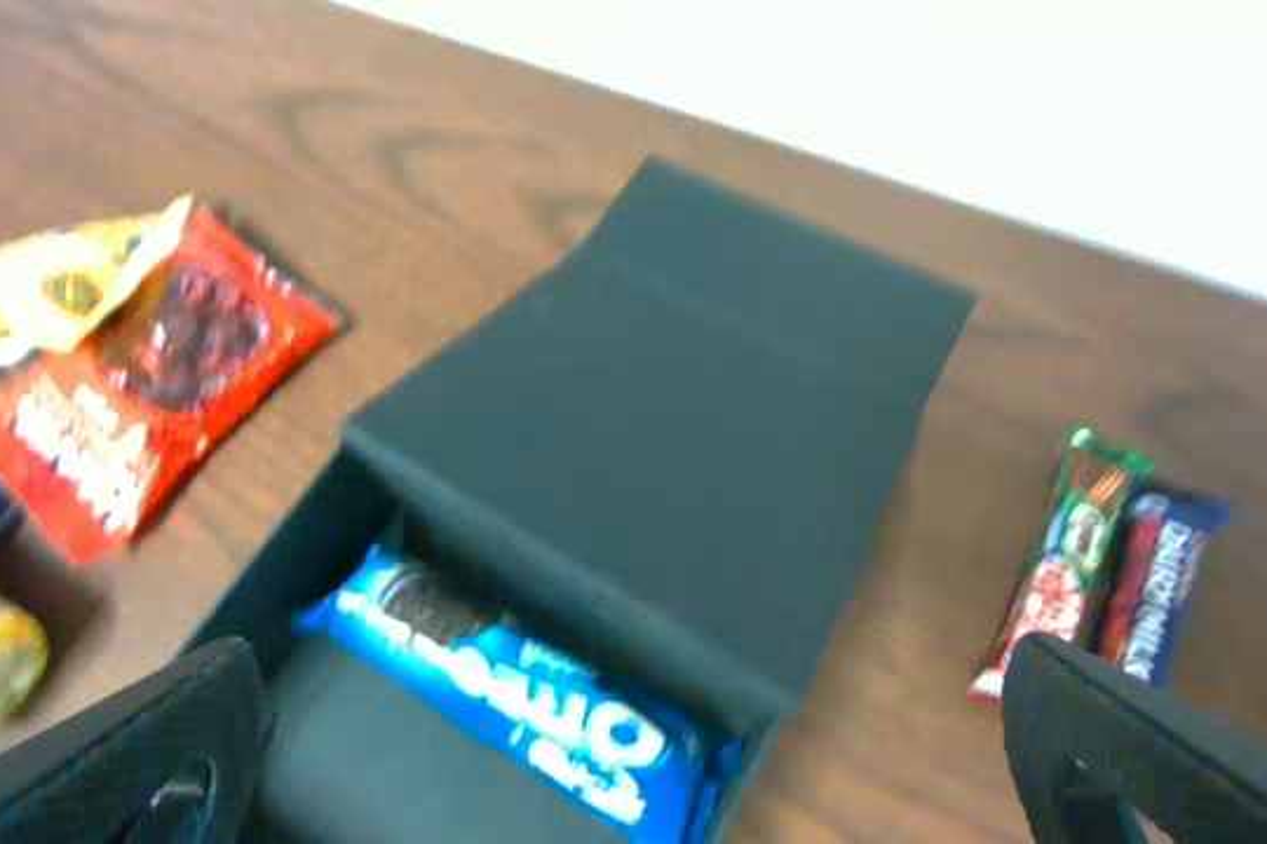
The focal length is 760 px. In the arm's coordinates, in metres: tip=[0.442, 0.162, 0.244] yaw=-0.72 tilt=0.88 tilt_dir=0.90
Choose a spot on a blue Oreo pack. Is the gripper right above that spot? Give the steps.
Blue Oreo pack: pixel (625, 753)
Where the gripper would land: (660, 758)
Gap right in the image ≈ -0.013 m
Gap up in the image ≈ 0.002 m
Image right, in the arm's axes = (cos(yaw), sin(yaw)) = (cos(-0.72), sin(-0.72)) = (0.752, -0.659)
Image up, in the arm's axes = (-sin(yaw), cos(yaw)) = (0.659, 0.752)
Move = gap right · image right + gap up · image up = -0.013 · (0.752, -0.659) + 0.002 · (0.659, 0.752) = (-0.008, 0.010) m
Target = tip + move = (0.442, 0.162) + (-0.008, 0.010) = (0.434, 0.172) m
Distance to move = √((-0.008)² + 0.010²) = 0.013 m
Lined up (within 0.02 m)? 0.013 < 0.02, so yes
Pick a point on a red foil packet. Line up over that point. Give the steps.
Red foil packet: pixel (104, 423)
Where the gripper would land: (660, 758)
Gap right in the image ≈ -0.269 m
Gap up in the image ≈ 0.149 m
Image right, in the arm's axes = (cos(yaw), sin(yaw)) = (cos(-0.72), sin(-0.72)) = (0.752, -0.659)
Image up, in the arm's axes = (-sin(yaw), cos(yaw)) = (0.659, 0.752)
Move = gap right · image right + gap up · image up = -0.269 · (0.752, -0.659) + 0.149 · (0.659, 0.752) = (-0.104, 0.289) m
Target = tip + move = (0.442, 0.162) + (-0.104, 0.289) = (0.338, 0.451) m
Distance to move = √((-0.104)² + 0.289²) = 0.307 m
Lined up before the move (within 0.02 m)? 0.307 ≥ 0.02, so no
